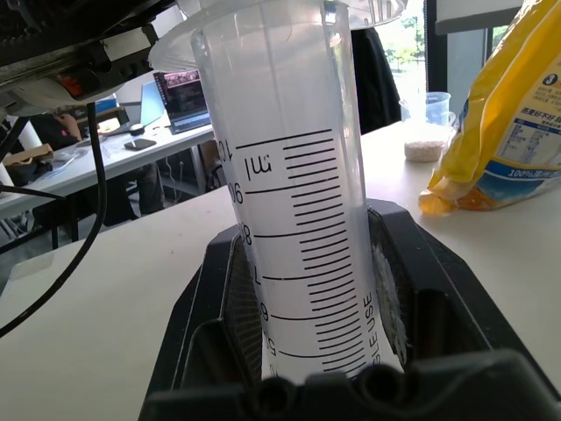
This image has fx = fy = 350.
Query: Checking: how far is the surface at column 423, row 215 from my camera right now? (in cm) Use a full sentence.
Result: The estimated depth of the surface at column 423, row 215 from the camera is 36.1 centimeters.
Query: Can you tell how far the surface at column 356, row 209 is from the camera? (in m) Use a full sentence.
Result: The range from the camera to the surface at column 356, row 209 is 0.081 meters.
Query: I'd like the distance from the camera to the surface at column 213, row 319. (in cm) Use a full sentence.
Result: From where the picture was taken, the surface at column 213, row 319 is about 6.3 centimeters away.
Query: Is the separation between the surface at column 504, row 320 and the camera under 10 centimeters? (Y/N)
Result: Y.
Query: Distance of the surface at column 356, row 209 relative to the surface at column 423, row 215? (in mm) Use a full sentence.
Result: In the real scene, the surface at column 423, row 215 and the surface at column 356, row 209 are separated by 312 millimeters, point to point.
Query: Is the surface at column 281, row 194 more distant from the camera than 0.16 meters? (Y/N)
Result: N.
